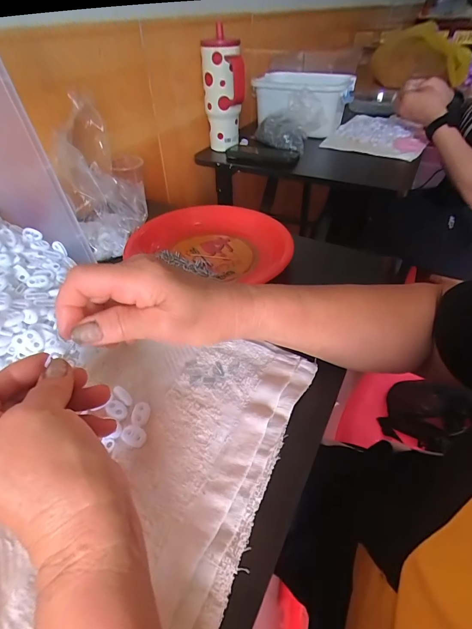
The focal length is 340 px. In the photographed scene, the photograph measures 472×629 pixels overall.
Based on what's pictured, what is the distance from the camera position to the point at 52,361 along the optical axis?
231 millimetres

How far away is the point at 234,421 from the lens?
290mm

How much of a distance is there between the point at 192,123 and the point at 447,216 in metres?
0.67

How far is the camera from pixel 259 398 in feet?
1.00

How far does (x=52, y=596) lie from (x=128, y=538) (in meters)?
0.04

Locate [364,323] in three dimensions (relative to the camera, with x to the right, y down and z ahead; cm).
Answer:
(11.1, 0.8, 29.3)

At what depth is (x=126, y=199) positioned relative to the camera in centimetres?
50.5

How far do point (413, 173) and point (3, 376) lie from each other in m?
0.93

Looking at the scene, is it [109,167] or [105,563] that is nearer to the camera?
[105,563]

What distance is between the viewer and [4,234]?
0.39m

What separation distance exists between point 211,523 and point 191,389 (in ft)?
0.38

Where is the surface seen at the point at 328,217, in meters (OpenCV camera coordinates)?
(0.232, -0.245, 0.853)

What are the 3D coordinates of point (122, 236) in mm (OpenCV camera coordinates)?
(-169, -117, 506)

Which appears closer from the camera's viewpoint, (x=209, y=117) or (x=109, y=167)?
(x=109, y=167)

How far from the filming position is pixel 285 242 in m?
0.46

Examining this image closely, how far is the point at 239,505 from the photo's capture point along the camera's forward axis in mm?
239

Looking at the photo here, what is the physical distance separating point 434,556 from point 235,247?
1.338 ft

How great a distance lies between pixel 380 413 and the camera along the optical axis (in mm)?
787

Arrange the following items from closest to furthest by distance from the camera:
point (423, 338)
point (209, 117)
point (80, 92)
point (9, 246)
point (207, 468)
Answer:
point (207, 468) → point (423, 338) → point (9, 246) → point (80, 92) → point (209, 117)

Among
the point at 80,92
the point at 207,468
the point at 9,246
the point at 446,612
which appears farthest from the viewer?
the point at 80,92

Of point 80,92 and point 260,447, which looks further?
point 80,92

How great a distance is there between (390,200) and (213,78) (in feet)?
1.56

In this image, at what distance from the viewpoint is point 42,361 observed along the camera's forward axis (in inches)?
9.06
